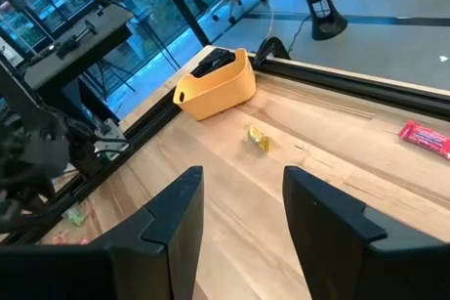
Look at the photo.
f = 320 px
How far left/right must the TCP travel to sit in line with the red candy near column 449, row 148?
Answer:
0.223 m right
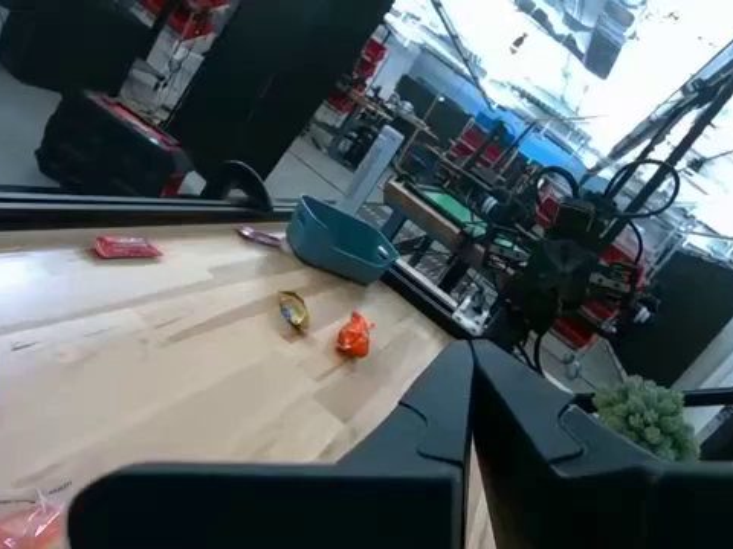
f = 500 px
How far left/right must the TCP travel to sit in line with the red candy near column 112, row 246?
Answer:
0.274 m left
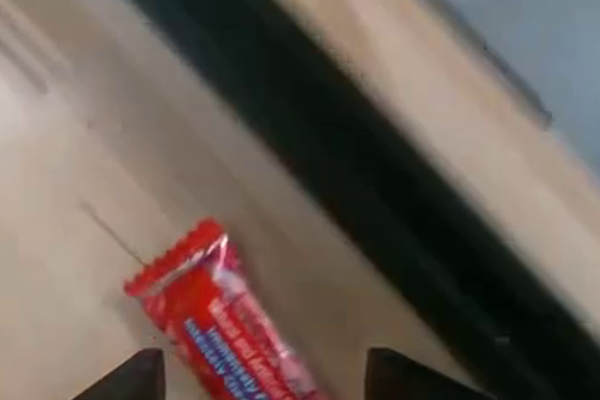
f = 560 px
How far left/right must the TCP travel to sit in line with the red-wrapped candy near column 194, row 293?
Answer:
0.016 m left
